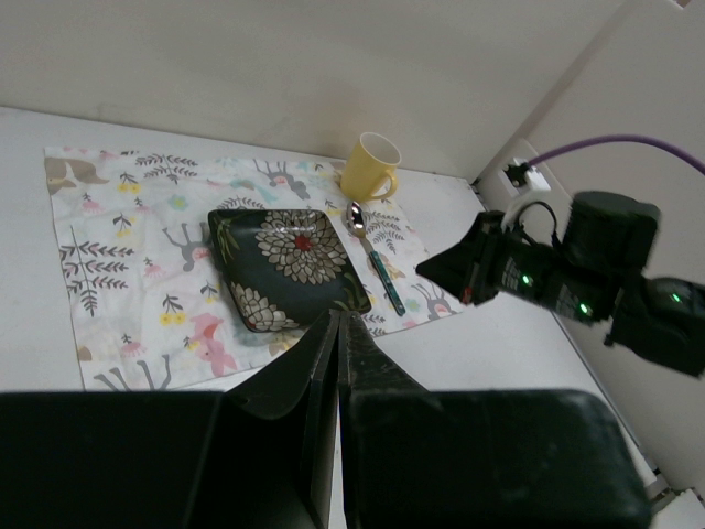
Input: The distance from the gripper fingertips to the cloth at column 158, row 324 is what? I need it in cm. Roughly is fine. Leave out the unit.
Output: 38
